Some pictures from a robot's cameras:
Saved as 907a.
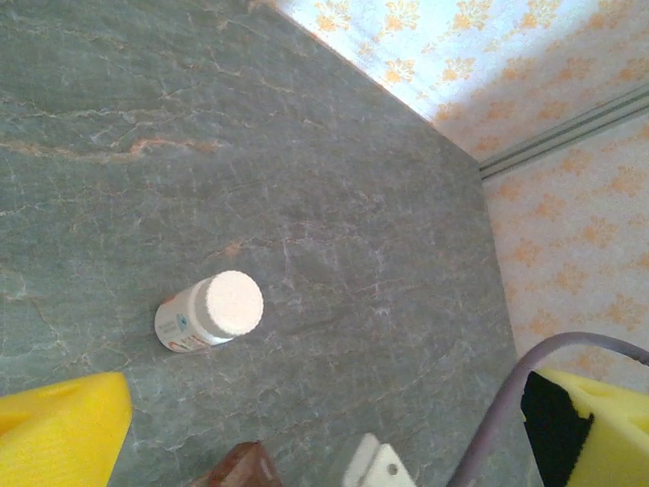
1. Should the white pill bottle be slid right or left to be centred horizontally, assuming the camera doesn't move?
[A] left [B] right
B
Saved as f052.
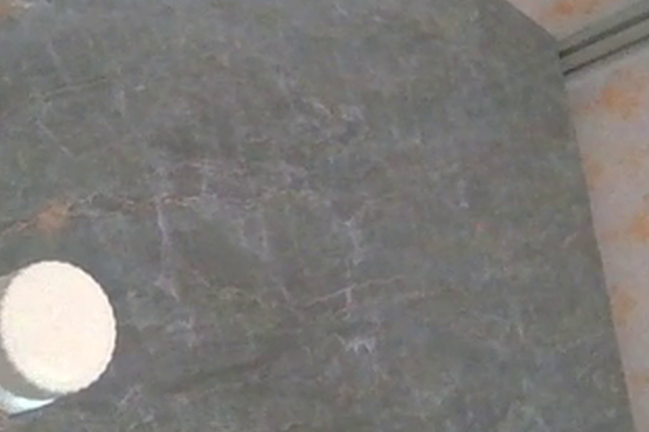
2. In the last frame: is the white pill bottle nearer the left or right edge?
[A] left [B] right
A
